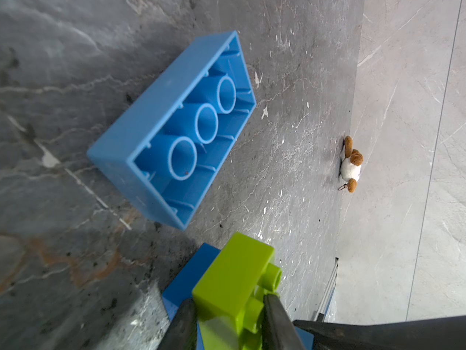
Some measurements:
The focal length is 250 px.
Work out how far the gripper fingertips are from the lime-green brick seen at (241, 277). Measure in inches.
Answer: approx. 0.6 inches
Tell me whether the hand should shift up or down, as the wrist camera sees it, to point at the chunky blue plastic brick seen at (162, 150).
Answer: up
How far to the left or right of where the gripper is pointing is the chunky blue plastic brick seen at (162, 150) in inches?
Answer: left: 0.8 inches
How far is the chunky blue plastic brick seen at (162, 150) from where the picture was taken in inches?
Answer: approx. 2.8 inches
